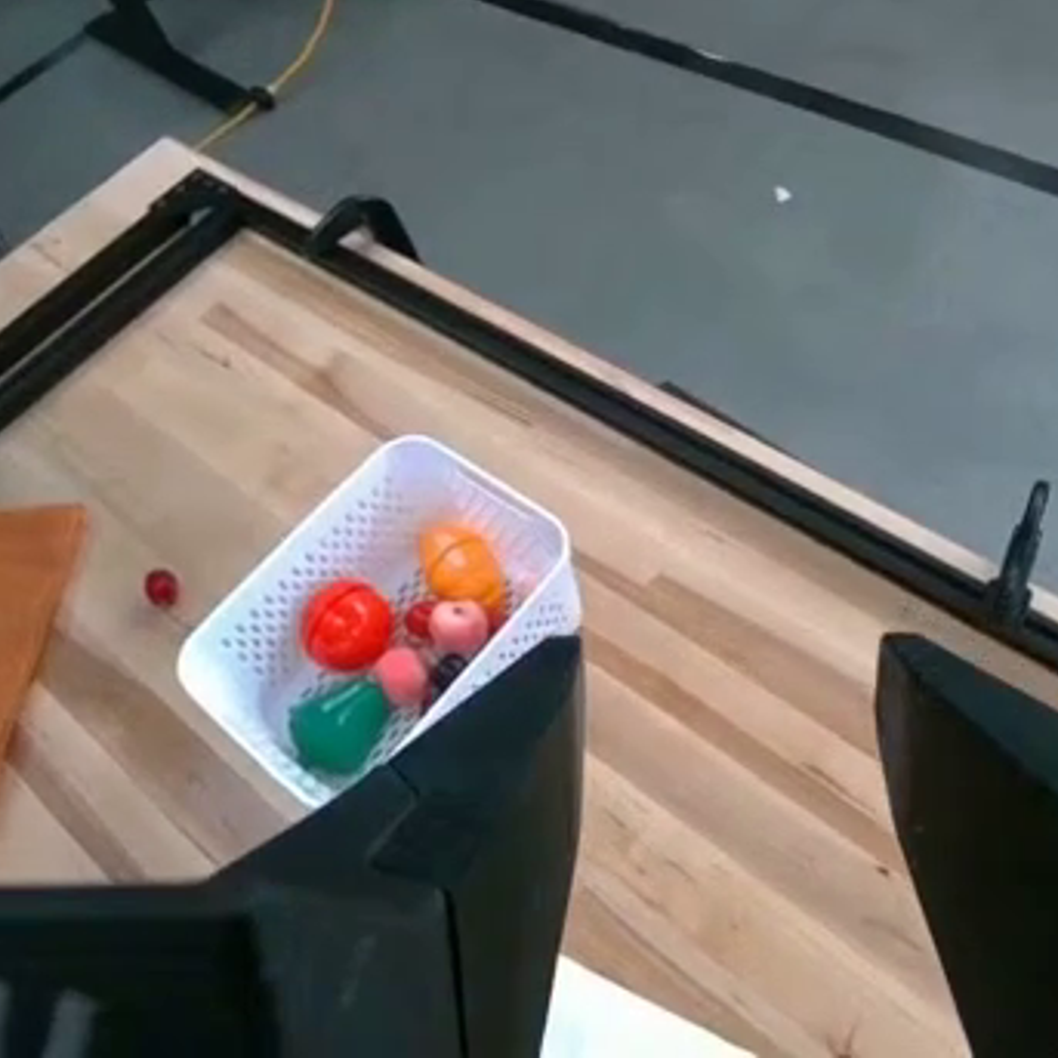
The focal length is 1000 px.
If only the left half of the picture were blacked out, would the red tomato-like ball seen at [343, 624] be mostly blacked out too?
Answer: Yes.
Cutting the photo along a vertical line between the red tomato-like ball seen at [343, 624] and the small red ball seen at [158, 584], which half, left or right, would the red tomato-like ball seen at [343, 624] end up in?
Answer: Right.
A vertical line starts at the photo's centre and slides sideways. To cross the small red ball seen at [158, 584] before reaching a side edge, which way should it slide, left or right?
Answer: Left.
